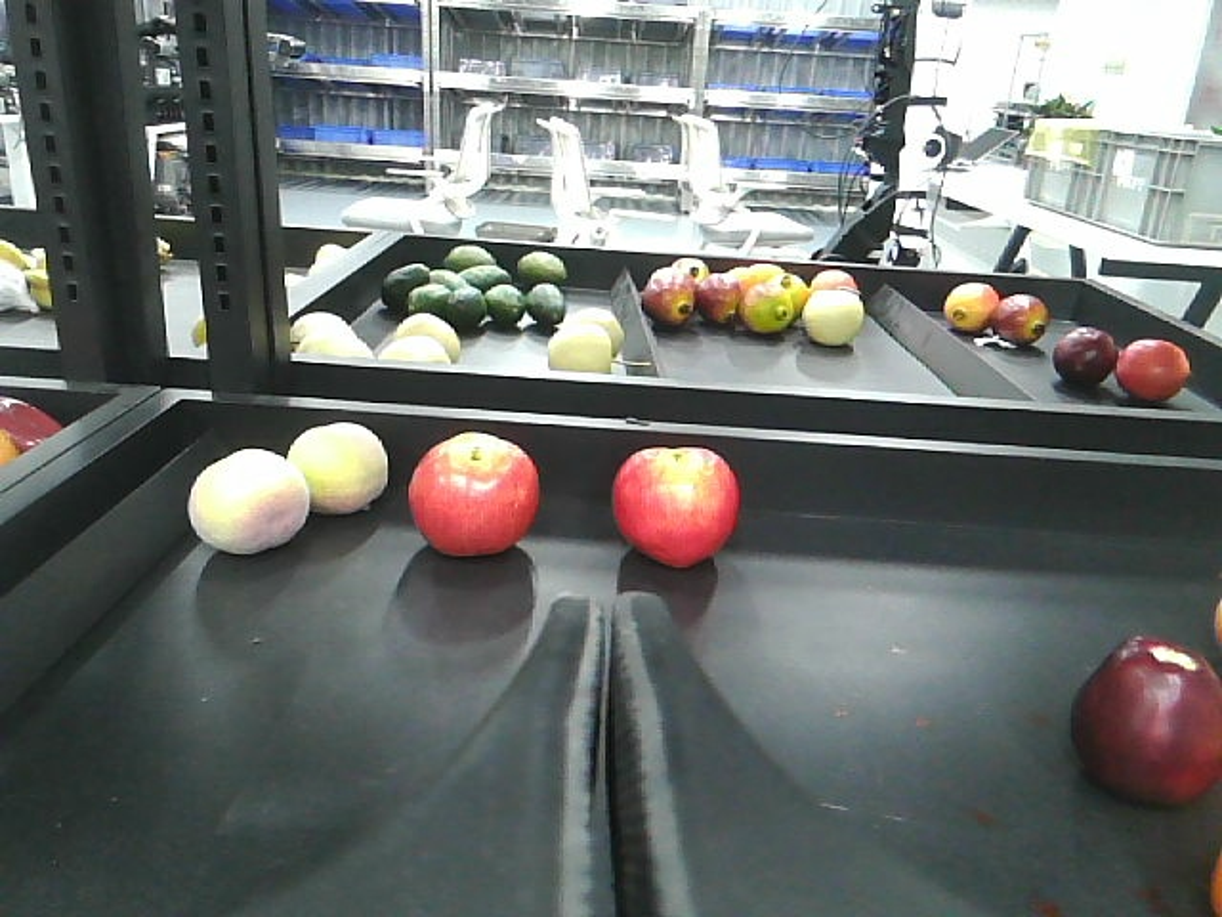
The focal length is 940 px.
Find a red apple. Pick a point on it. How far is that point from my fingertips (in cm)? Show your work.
Where the fingertips would meet: at (605, 667), depth ~ 12.0 cm
Red apple: at (472, 488), depth ~ 69.0 cm
Forward = object depth - fingertip depth = 69.0 - 12.0 = 57.0 cm
Right of the fingertips ~ -9.7 cm
Down from the fingertips ~ 1.1 cm
Total distance = sqrt(forward**2 + right**2 + down**2) = sqrt(57.0**2 + (-9.7)**2 + 1.1**2) = 57.8 cm
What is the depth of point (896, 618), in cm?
68.5
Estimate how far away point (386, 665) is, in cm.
59.4
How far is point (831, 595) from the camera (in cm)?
71.0
